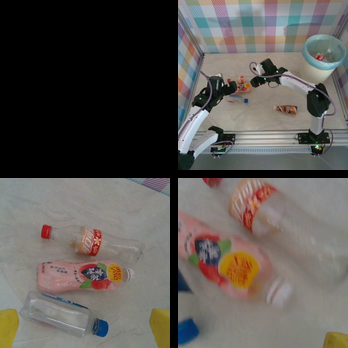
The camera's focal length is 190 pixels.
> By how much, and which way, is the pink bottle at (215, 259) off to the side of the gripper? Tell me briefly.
Probably 0.036 metres to the left.
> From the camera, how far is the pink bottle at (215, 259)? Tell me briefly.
Approximately 0.206 metres.
